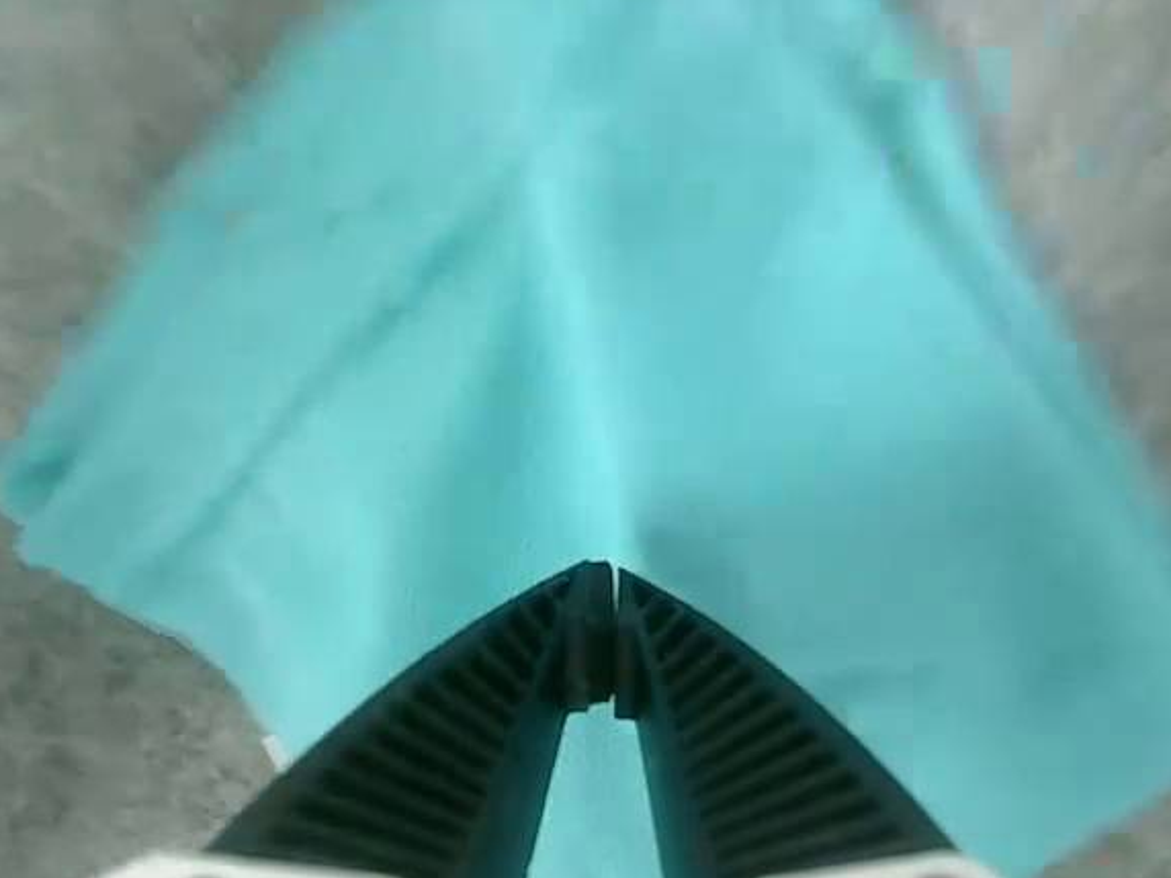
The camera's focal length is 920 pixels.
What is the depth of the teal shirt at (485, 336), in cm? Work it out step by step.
Real size ~ 17.3 cm
Edge pixels: (128, 272), (1136, 453)
Size in pixels = sqrt((1136 - 128)**2 + (453 - 272)**2) = 1024 px
Depth = focal length * real size / size in pixels = 920 * 17.3 / 1024 = 15.5 cm
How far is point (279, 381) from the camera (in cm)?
15.4
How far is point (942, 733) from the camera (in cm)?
17.4
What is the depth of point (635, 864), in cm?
17.4
